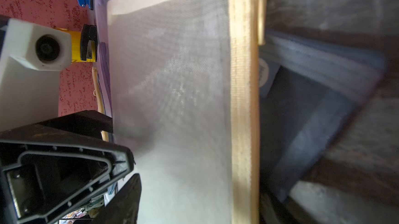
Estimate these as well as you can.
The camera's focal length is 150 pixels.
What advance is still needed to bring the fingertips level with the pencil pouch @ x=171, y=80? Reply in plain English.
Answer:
To be level with the pencil pouch @ x=171, y=80, the gripper must still advance 3.8 centimeters.
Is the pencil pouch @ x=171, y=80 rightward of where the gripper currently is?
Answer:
No.
